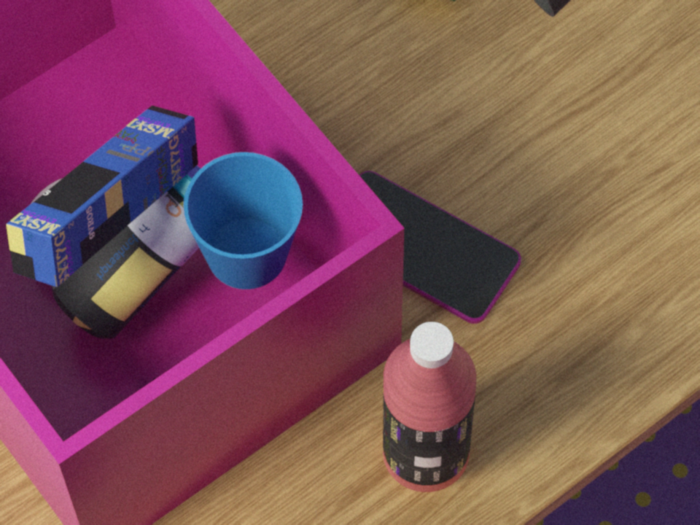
distance from point (317,469) to the cup @ (243,217)? Measure in cm. -> 21 centimeters
distance from the bottle @ (428,410) to the box @ (102,195)? Measure in cm. -> 28 centimeters
distance from the phone @ (447,254) to point (50,138)? Measure in cm. -> 35 centimeters
distance from point (126,160) to point (652,41)? Measure in cm. -> 52 centimeters
distance from point (13,22) to point (445,313)? Measure in cm. -> 42 centimeters
How far is the cup @ (243,217) from me, looking through this camera? Measure in cm. -> 183 centimeters
What's the depth to the bottle @ (428,410)? Measure in cm. -> 169 centimeters
